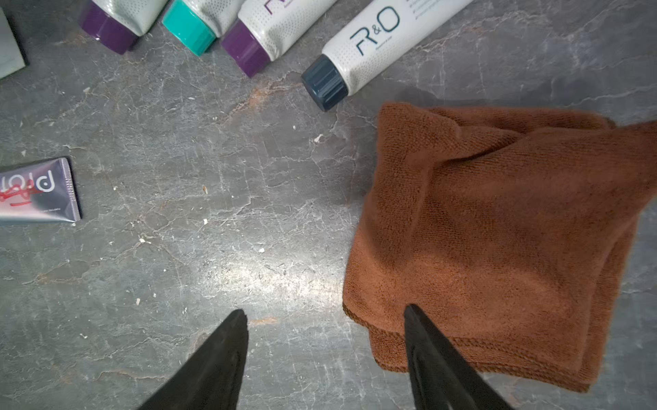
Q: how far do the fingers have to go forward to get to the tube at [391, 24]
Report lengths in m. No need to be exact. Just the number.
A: 0.10
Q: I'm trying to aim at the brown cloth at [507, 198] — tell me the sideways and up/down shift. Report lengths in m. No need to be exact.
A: 0.10 right, then 0.03 up
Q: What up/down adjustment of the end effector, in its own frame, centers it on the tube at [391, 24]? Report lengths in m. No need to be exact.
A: 0.11 up
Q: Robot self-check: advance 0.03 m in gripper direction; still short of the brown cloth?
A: yes
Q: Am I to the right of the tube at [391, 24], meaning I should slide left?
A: no
